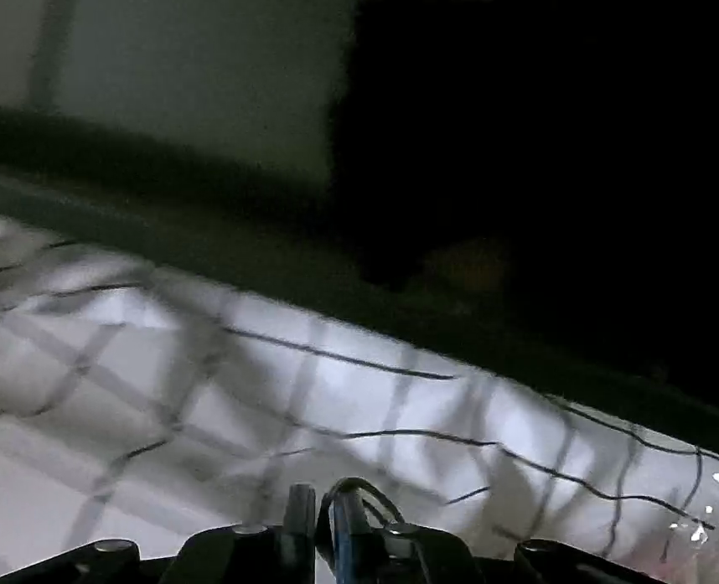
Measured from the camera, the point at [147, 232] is 22.4cm away.
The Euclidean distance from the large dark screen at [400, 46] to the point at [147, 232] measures 11.3cm.
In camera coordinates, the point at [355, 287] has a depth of 22.6cm.
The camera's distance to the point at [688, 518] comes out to 28.6cm.
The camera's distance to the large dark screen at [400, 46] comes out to 19.0cm.
